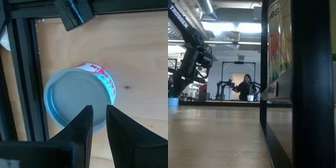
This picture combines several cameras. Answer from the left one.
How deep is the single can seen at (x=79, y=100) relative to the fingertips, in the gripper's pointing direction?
About 28 millimetres
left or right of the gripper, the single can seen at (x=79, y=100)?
Left
